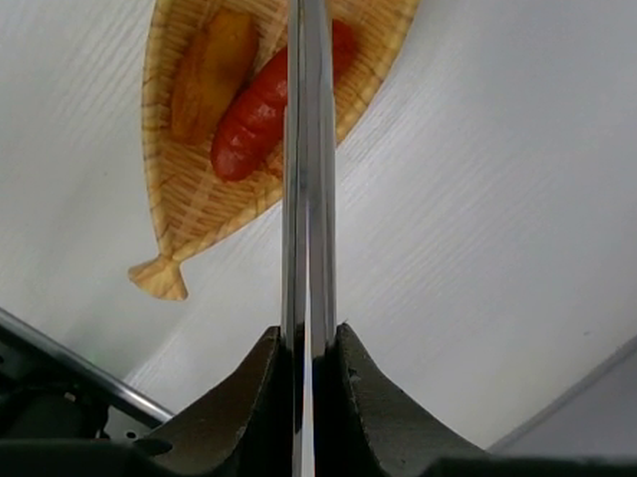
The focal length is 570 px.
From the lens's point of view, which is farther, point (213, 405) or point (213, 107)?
point (213, 107)

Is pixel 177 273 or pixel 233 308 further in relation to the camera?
pixel 233 308

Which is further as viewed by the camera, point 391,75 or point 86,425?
point 86,425

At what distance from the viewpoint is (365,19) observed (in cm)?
27.3

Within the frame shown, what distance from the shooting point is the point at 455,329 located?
1.179 ft

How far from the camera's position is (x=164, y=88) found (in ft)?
0.90

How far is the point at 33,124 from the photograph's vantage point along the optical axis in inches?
12.05

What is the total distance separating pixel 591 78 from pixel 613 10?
0.108 ft

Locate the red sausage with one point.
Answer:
[253,125]

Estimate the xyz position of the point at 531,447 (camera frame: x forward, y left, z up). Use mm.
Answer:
(398, -154, -151)

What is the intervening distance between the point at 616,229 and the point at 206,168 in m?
0.24

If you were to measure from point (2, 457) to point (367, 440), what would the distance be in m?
0.05

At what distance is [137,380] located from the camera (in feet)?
1.24

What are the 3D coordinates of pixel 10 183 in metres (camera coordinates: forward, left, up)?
(0.320, 0.175, 0.031)

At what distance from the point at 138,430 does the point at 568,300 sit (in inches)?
11.88

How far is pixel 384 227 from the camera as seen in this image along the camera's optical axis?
0.33 m

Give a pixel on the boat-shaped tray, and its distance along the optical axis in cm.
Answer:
(186, 226), 29.6 cm

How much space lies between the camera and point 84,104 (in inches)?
11.87

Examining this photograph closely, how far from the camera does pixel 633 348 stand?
36.6cm
